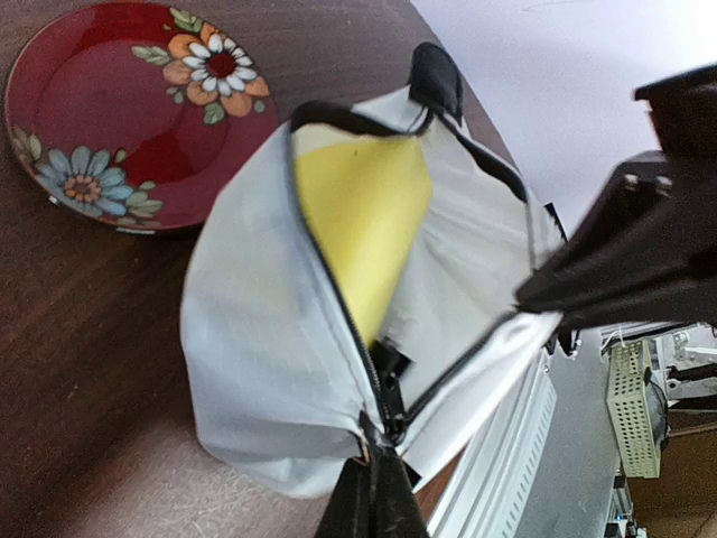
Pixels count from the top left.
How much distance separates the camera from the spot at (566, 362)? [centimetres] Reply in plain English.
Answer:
The camera sees the spot at (566, 362) at a depth of 48.7 centimetres.
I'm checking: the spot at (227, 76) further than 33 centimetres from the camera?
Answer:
No.
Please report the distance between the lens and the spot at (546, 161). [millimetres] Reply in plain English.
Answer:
Looking through the camera, the spot at (546, 161) is about 578 millimetres away.
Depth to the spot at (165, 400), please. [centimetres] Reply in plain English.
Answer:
The spot at (165, 400) has a depth from the camera of 14.6 centimetres.
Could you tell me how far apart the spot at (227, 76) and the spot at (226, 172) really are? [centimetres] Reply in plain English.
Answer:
The 3D distance between the spot at (227, 76) and the spot at (226, 172) comes to 7.4 centimetres.
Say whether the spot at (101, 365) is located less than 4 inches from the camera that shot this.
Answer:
No.
